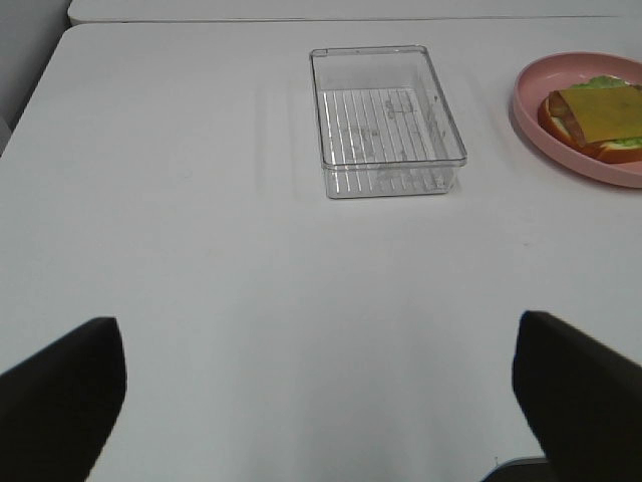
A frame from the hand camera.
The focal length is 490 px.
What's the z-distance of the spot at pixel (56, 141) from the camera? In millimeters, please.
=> 522 mm
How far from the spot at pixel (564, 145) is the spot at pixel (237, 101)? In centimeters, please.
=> 35.2 cm
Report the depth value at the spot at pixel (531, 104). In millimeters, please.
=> 568 mm
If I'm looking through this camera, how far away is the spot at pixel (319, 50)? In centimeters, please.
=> 55.4 cm
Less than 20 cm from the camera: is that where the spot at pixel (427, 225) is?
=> no
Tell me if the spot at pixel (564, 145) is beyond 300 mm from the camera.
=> yes
